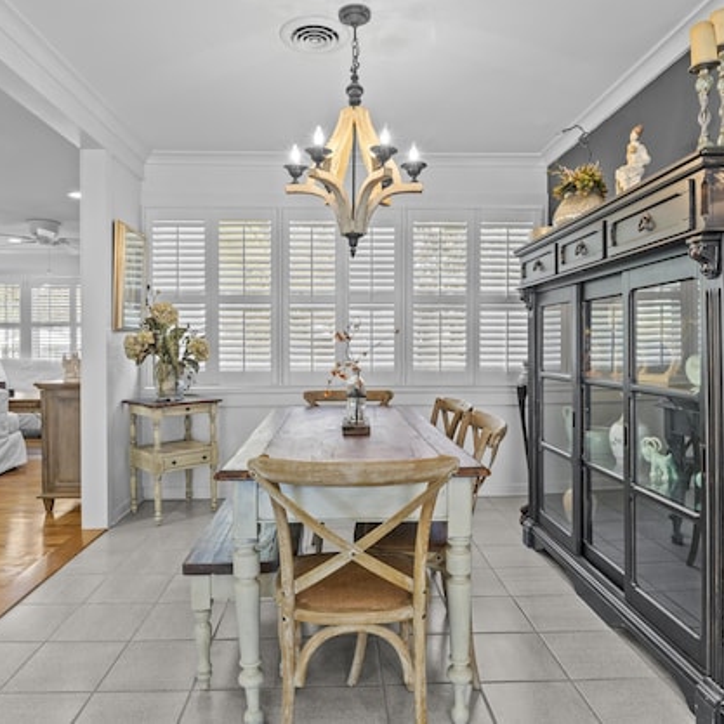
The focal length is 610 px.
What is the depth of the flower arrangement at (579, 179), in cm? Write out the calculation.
Edge pixels: (552, 188), (606, 183)
Actual size ≈ 26.6 cm
Size in pixels = √((606 - 552)² + (188 - 183)²) = 54 px
Distance from the camera = focal length × actual size / size in pixels = 610 × 26.6 / 54 = 300.5 cm
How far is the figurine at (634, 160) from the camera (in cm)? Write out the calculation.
Edge pixels: (643, 125), (616, 194)
Actual size ≈ 31.4 cm
Size in pixels = √((643 - 616)² + (194 - 125)²) = 74 px
Distance from the camera = focal length × actual size / size in pixels = 610 × 31.4 / 74 = 258.8 cm
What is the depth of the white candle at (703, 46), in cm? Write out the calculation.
Edge pixels: (702, 20), (703, 68)
Actual size ≈ 16.0 cm
Size in pixels = √((703 - 702)² + (68 - 20)²) = 48 px
Distance from the camera = focal length × actual size / size in pixels = 610 × 16.0 / 48 = 203.3 cm
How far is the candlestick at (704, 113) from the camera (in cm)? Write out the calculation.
Edge pixels: (704, 67), (701, 149)
Actual size ≈ 26.7 cm
Size in pixels = √((704 - 701)² + (149 - 67)²) = 82 px
Distance from the camera = focal length × actual size / size in pixels = 610 × 26.7 / 82 = 198.6 cm
